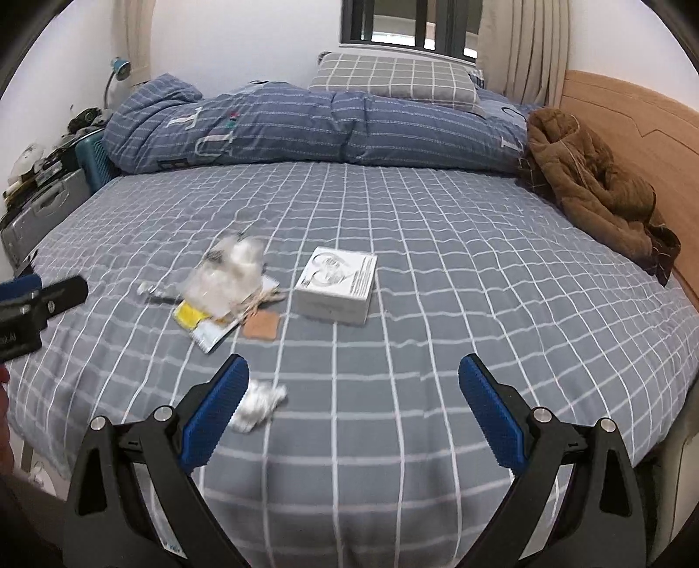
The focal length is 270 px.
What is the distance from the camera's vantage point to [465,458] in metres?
0.17

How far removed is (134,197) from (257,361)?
754mm

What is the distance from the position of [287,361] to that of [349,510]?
138 millimetres

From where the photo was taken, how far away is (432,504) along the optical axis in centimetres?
14.1

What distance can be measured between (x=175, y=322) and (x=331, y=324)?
17.9 centimetres

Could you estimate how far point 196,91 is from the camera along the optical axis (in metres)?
0.81

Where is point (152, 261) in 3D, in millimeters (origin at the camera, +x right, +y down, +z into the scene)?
(-313, -37, 327)

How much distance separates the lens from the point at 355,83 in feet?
2.44

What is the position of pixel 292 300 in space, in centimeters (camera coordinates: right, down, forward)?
(-7.0, 1.7, 28.7)

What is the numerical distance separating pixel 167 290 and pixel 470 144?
0.85m

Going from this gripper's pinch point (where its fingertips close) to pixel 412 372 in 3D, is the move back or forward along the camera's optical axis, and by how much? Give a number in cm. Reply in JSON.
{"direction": "forward", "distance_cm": 9.9}

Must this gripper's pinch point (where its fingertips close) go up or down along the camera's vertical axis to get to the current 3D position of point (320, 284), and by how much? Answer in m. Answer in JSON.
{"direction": "up", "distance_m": 0.037}

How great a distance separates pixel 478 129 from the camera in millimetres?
684

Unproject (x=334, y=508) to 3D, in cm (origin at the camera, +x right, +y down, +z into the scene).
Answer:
(-1.5, 14.9, 13.3)

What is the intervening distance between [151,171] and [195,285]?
2.880ft

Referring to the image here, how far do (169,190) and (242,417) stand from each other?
2.331 ft

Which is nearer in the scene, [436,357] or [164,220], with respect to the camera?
[436,357]

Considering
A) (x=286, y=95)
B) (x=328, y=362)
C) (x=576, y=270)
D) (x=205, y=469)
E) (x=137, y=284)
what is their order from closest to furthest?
(x=205, y=469) → (x=328, y=362) → (x=137, y=284) → (x=576, y=270) → (x=286, y=95)

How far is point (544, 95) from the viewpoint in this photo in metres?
0.83

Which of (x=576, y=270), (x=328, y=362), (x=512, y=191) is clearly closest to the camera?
(x=328, y=362)

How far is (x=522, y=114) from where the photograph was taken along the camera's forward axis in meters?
0.77

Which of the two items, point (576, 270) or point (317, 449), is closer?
point (317, 449)

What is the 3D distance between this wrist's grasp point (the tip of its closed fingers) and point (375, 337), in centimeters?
13.0

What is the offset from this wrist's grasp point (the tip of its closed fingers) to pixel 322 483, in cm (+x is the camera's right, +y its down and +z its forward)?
(-2.4, 9.8, 1.6)

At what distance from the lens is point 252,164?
732mm

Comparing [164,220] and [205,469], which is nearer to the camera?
[205,469]

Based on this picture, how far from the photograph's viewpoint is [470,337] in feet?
0.87
